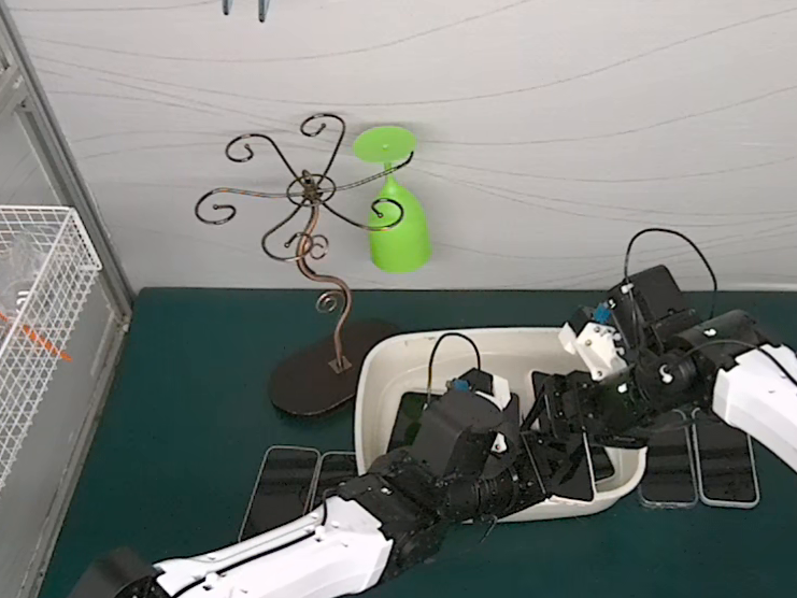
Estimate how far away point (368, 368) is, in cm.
105.0
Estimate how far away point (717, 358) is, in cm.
62.3
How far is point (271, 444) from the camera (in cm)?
105.1
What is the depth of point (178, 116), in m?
1.019
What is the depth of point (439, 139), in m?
1.048
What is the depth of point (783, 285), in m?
1.244
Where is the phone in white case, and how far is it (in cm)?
(673, 484), 101.3 cm
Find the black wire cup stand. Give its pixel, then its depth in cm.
(317, 187), 91.7 cm
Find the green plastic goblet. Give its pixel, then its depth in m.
(400, 235), 1.012 m
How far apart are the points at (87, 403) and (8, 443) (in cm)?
53.4
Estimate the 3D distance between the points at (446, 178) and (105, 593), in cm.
78.0
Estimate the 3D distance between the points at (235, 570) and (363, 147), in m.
0.595
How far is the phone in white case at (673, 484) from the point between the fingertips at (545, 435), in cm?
23.8
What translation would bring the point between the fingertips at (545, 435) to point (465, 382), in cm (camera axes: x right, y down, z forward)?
-8.9, -6.0, -7.7
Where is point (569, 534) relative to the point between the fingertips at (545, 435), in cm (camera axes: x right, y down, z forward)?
4.0, 13.3, 11.3
